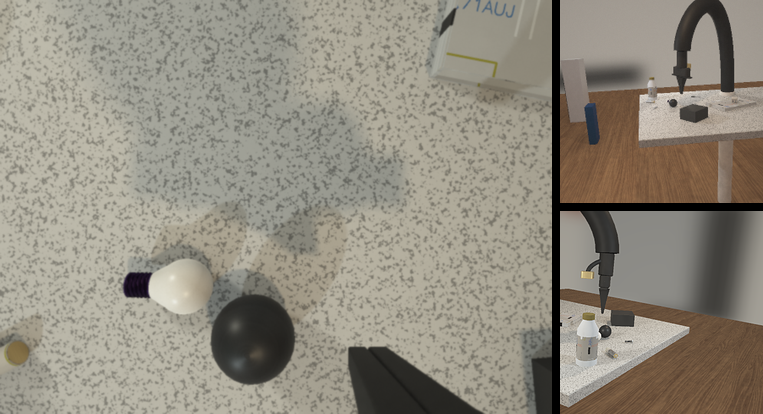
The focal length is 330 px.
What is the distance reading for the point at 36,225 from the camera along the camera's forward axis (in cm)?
19.7

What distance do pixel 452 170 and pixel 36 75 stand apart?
0.247m

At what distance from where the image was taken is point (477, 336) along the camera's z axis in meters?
0.185

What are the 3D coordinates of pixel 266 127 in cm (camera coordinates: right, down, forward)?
(-0.5, -4.5, 19.0)

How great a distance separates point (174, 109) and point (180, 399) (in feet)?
0.552

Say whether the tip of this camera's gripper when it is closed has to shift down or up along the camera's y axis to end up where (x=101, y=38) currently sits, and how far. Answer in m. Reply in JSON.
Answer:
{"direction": "up", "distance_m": 0.151}

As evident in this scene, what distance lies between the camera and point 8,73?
0.646ft

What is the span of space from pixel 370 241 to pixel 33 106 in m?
0.212

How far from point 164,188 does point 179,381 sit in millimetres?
113

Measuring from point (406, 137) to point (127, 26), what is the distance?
6.78 inches

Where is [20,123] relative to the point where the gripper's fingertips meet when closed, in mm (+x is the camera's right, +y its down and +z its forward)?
(-183, -101, 80)

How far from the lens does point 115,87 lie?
0.636 ft

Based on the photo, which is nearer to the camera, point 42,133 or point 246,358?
point 246,358

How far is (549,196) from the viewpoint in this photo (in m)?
0.182

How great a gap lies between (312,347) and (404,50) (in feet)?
0.574

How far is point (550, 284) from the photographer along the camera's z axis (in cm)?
18.3

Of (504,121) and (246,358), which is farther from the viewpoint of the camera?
(504,121)

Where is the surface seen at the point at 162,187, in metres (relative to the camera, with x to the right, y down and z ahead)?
(-0.066, -0.011, 0.193)

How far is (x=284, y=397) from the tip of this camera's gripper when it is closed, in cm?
9.8

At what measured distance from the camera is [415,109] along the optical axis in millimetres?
185

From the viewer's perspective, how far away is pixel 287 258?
0.190 meters

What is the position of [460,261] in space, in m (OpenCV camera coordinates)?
(0.102, 0.030, 0.185)

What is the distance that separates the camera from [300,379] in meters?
0.190

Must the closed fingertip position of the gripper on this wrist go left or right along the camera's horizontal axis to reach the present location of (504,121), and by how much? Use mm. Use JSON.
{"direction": "right", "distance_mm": 94}
